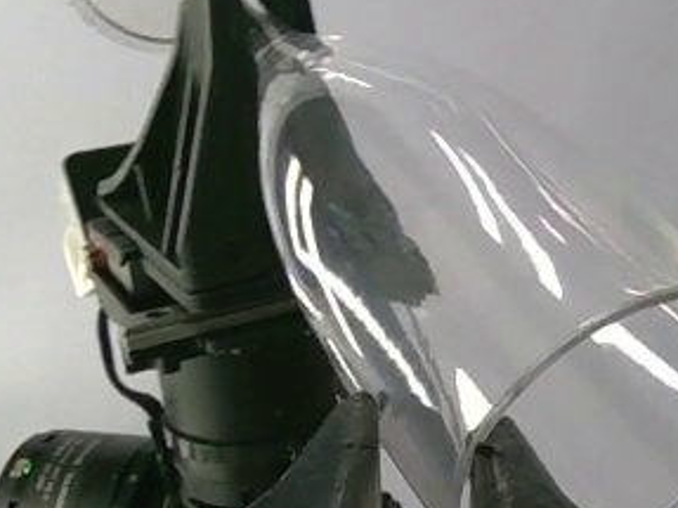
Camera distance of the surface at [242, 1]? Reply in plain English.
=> In this image, the depth of the surface at [242, 1] is roughly 23.8 centimeters.
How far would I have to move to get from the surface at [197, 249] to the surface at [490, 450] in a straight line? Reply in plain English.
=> In the real scene, the surface at [197, 249] and the surface at [490, 450] are separated by 13.7 centimeters, point to point.
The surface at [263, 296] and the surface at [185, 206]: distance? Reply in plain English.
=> The actual distance between the surface at [263, 296] and the surface at [185, 206] is close to 3.0 centimeters.
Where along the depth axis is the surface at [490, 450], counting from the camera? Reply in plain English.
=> The picture puts the surface at [490, 450] at a depth of 12.1 centimeters.
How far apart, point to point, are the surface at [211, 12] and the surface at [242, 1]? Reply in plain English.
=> Straight-line distance, the surface at [211, 12] to the surface at [242, 1]: 0.8 centimeters.
